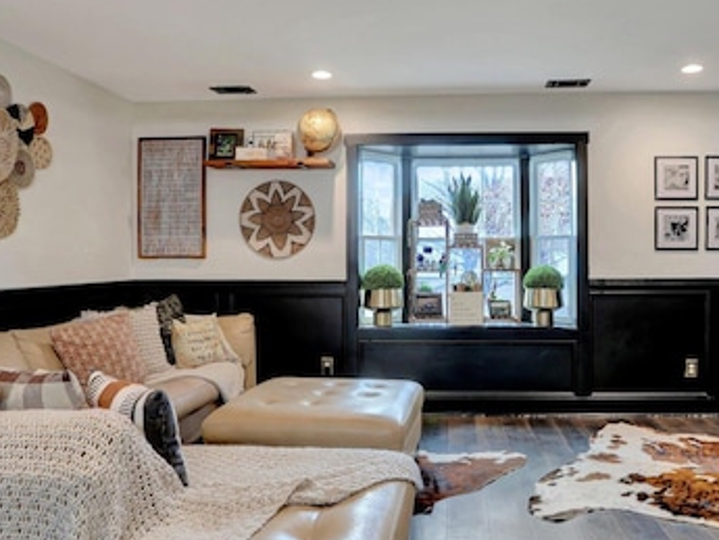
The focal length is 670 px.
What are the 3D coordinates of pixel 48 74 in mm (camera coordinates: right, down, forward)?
(-1913, -1206, 4191)

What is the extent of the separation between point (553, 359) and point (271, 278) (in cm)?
222

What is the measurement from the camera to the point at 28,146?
395cm

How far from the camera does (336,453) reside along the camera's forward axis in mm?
2374

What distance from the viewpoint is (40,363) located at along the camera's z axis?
3.40 metres

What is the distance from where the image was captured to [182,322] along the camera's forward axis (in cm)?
438

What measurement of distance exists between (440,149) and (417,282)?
1.09 metres

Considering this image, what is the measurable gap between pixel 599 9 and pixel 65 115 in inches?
129

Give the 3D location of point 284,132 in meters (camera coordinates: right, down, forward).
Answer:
(-0.56, -1.04, 5.09)

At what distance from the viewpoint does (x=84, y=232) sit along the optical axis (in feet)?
15.0

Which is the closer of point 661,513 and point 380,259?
point 661,513

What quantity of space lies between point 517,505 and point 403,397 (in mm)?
766

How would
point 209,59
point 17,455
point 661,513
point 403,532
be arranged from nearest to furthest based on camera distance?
1. point 17,455
2. point 403,532
3. point 661,513
4. point 209,59

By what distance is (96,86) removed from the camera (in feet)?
15.7

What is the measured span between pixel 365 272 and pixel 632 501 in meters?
2.62

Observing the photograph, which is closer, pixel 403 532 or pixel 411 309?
pixel 403 532

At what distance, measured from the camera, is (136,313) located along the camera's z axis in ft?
13.5

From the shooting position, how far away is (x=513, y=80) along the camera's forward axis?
458cm

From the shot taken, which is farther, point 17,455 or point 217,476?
point 217,476

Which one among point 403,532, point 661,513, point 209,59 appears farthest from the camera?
point 209,59

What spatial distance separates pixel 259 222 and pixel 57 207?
145 centimetres

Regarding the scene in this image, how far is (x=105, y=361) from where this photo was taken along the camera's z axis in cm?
357

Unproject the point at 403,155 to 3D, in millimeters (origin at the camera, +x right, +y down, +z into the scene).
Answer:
(358, -930, 5467)
